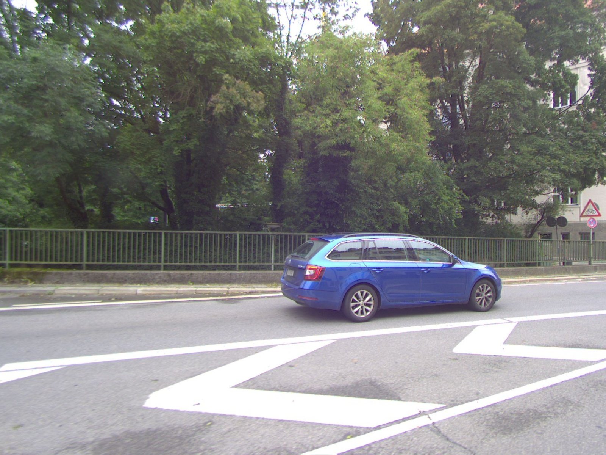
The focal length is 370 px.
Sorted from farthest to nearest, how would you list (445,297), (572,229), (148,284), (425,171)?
(572,229), (425,171), (148,284), (445,297)

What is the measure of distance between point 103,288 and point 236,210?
798cm

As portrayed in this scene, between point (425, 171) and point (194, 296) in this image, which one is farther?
point (425, 171)

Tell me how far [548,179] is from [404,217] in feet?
21.1

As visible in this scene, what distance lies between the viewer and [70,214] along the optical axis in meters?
15.9

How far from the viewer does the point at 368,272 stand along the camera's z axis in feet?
20.6

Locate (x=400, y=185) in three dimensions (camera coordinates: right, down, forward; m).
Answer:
(4.47, -1.83, 16.81)

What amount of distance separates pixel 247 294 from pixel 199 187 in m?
7.88

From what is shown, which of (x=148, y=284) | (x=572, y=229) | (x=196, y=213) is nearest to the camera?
(x=148, y=284)

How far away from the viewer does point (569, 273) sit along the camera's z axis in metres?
13.3

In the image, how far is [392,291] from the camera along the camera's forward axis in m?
6.37

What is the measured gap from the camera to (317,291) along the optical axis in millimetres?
5965

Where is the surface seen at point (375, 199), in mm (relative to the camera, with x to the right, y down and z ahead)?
(3700, -1369, 18649)

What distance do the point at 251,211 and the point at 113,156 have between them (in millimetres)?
5782

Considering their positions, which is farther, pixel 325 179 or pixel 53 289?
pixel 325 179

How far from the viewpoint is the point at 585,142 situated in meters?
16.5

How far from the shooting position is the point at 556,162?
16240 millimetres

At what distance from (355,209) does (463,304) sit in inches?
376

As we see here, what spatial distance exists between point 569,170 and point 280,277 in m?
16.1

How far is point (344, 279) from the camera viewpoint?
606cm

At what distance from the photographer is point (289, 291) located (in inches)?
231

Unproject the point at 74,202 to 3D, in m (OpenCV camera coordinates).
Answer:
(-9.44, -0.99, 16.00)

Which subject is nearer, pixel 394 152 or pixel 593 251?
pixel 394 152
